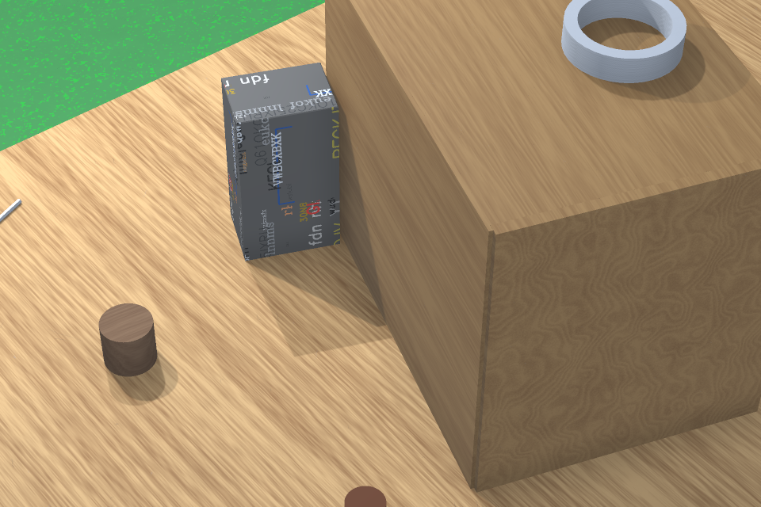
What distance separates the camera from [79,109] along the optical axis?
3.20 m

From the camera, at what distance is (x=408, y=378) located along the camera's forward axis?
59.94 inches

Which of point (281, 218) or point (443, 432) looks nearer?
point (443, 432)

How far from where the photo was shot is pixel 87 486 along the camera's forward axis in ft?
4.70

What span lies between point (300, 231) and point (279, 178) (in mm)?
73

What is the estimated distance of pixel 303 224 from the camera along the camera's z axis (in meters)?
1.61

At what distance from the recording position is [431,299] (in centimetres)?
141.1

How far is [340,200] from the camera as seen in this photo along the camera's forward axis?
162.5cm

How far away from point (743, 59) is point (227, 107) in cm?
62.0

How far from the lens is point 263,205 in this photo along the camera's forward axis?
1585 mm

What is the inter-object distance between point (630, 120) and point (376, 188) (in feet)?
0.86

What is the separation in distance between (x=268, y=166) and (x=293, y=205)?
57mm

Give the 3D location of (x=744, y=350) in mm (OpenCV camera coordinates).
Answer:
(303, 81, 1430)

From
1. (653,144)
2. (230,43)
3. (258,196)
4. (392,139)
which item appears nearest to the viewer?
(653,144)

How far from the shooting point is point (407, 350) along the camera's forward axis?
152.3 centimetres

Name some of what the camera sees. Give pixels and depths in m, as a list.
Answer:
- box [282, 160]: 1.554 m

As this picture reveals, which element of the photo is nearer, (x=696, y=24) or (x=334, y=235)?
(x=696, y=24)

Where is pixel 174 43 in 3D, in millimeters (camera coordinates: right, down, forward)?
(-400, -407, 3344)
